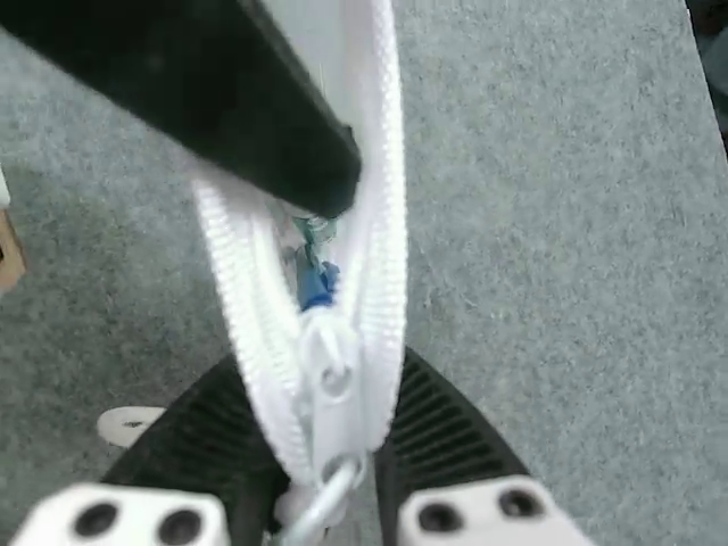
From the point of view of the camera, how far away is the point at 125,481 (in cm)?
8.1

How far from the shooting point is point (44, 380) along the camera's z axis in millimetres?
251

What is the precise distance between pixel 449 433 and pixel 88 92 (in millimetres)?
267

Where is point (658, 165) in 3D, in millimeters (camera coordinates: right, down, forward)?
(230, -78, 397)

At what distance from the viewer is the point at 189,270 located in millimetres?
279

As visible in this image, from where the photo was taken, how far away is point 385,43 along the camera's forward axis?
10.1 centimetres

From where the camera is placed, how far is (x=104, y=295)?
264 millimetres

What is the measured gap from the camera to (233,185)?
97 mm

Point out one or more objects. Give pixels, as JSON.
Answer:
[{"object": "pouch", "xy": [341, 284]}, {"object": "slider", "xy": [330, 357]}]

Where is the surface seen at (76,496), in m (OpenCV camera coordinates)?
(-0.041, 0.033, 0.075)

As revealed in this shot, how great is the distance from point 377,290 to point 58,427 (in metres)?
0.22

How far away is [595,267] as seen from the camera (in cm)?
36.9

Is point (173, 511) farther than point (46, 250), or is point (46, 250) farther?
point (46, 250)

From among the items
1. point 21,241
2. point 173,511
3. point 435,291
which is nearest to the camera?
point 173,511

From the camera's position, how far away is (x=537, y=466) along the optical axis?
0.34 meters

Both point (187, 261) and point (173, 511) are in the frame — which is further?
point (187, 261)

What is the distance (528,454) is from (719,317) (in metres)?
0.20

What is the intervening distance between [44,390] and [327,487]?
0.21 meters
